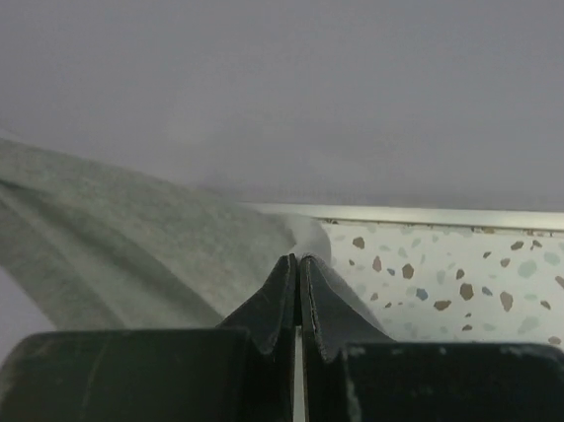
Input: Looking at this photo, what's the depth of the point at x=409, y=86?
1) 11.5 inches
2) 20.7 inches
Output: 1
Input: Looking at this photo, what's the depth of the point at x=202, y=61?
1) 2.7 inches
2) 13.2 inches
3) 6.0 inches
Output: 2
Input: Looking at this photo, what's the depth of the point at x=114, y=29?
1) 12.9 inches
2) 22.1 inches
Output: 1
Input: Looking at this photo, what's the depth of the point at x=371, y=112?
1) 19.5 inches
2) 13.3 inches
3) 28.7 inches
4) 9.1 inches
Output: 2
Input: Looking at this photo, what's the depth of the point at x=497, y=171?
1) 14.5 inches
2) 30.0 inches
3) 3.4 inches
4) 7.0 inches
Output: 1
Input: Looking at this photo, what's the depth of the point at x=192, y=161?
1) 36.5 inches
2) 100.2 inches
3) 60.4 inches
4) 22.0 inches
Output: 4
